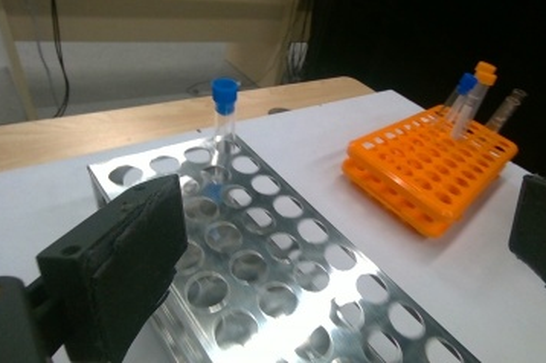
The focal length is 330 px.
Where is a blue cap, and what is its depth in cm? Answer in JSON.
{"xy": [223, 84], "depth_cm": 20.9}
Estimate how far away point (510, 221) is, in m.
0.388
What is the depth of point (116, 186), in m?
0.188
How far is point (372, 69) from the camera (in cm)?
140.7
